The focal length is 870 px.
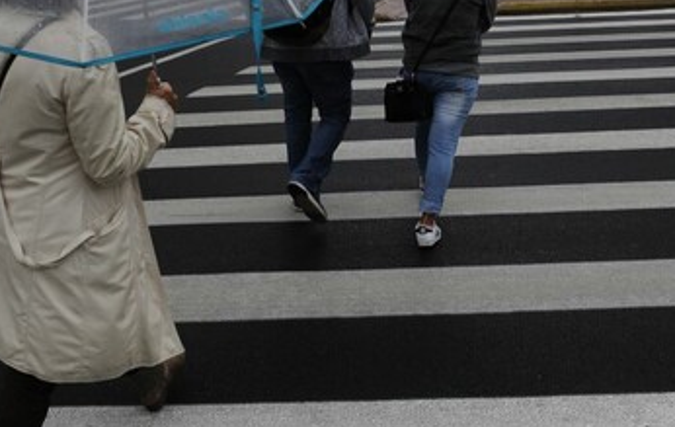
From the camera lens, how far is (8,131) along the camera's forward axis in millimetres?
2310

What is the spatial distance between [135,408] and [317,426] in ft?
2.32

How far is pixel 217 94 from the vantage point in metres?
8.89

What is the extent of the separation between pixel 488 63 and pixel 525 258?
5.70 meters

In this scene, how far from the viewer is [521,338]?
383 centimetres

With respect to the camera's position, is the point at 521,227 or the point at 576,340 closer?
the point at 576,340

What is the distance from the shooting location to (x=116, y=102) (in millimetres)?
2318

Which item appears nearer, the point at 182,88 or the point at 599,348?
the point at 599,348

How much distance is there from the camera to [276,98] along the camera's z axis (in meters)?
8.59

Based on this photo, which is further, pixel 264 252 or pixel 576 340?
pixel 264 252

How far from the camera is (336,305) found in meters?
4.14

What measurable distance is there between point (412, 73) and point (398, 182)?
134cm

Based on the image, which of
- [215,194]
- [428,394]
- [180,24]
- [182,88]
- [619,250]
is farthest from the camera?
[182,88]

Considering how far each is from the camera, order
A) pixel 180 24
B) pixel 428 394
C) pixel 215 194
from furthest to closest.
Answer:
1. pixel 215 194
2. pixel 428 394
3. pixel 180 24

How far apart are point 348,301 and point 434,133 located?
1182 mm

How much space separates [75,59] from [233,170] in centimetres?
416

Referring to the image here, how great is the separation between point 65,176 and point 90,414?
4.11ft

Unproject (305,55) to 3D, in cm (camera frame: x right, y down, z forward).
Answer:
(-17, -84, 458)

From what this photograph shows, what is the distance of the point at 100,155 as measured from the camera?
2319 mm

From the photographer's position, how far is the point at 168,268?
4593mm

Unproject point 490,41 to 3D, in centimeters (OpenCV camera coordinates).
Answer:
(198, -224, 1151)

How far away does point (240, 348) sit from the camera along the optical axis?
3757mm

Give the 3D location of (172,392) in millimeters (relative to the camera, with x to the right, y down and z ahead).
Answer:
(-654, 712, 3435)
